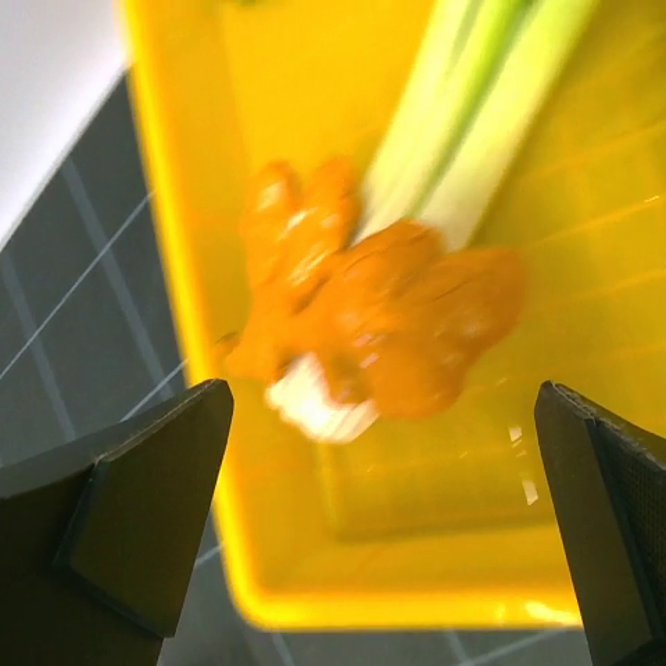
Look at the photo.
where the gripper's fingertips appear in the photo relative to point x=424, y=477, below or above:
Above
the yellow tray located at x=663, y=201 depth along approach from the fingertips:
9.0 cm
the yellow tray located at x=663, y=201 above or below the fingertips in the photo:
Above
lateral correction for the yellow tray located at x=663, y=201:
Right
